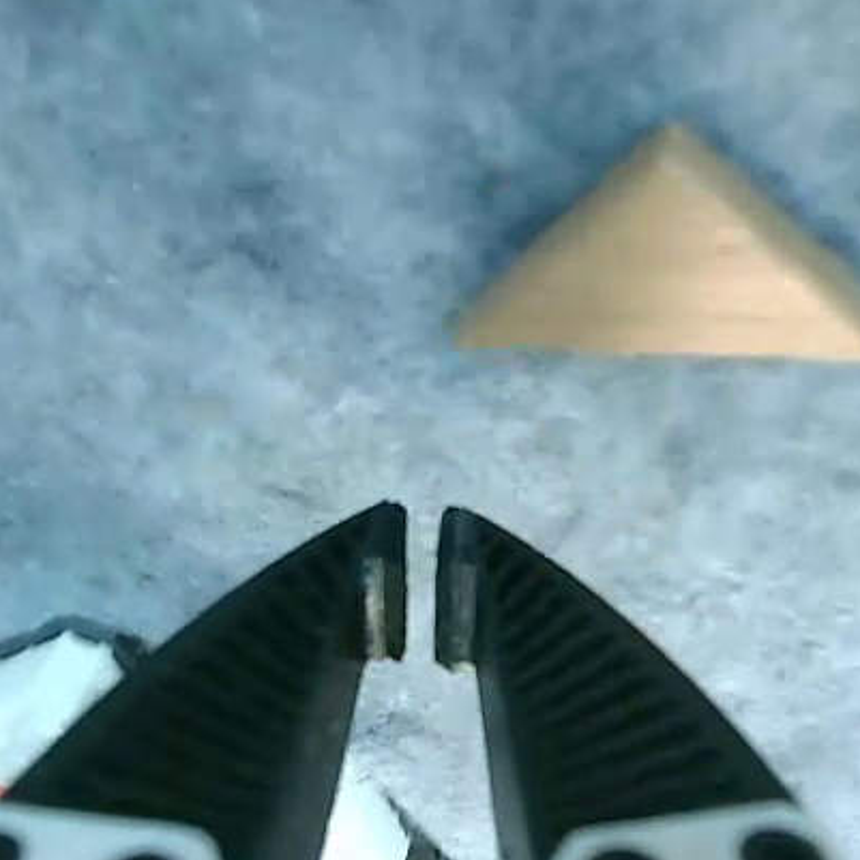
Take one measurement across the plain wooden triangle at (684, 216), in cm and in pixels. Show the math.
True size ≈ 2.4 cm
Edges: (680, 355), (687, 130)
Apparent size = √((687 - 680)² + (355 - 130)²) = 225 px
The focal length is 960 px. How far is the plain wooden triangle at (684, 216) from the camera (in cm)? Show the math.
Distance = focal length × true size / apparent size = 960 × 2.4 / 225 = 10.2 cm
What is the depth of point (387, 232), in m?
0.112
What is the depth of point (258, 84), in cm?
10.3
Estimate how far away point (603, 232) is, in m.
0.098
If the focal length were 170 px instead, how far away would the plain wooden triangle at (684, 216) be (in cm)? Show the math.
Distance = focal length × true size / apparent size = 170 × 2.4 / 225 = 1.8 cm
